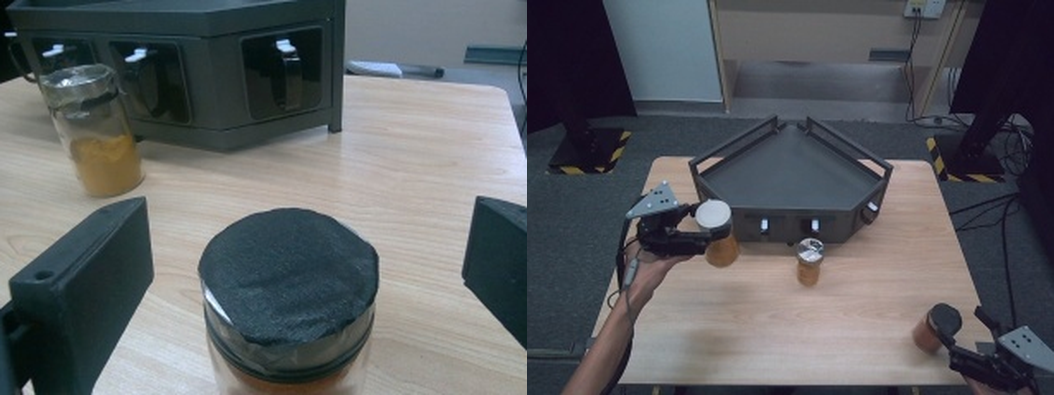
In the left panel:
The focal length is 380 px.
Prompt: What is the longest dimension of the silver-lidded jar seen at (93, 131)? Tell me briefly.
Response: Approximately 13.3 centimetres.

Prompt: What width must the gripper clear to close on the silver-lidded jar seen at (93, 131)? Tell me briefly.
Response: About 6.4 centimetres.

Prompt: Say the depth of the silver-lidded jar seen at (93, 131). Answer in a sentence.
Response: That's 36.3 centimetres.

